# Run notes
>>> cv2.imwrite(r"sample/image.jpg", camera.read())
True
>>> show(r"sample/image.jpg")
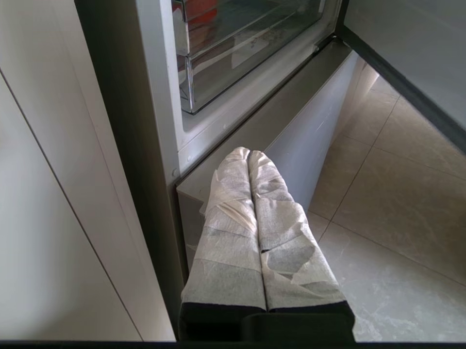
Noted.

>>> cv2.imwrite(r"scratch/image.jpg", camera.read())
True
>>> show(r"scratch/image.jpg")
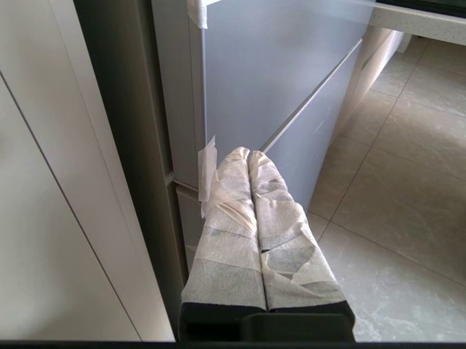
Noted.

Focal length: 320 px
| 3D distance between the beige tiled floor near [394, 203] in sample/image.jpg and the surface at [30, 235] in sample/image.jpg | 1.442 meters |
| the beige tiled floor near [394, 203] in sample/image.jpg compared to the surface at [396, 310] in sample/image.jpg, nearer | the surface at [396, 310] in sample/image.jpg |
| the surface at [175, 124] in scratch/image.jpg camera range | 0.287 meters |
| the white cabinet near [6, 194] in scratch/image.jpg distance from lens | 0.221 meters |
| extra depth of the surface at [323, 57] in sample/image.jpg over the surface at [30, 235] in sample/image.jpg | 0.405 meters |
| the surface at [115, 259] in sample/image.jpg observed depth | 0.377 meters |
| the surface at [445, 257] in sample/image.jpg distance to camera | 1.234 meters |
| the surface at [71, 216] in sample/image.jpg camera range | 0.283 meters |
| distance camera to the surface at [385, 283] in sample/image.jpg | 1.153 meters |
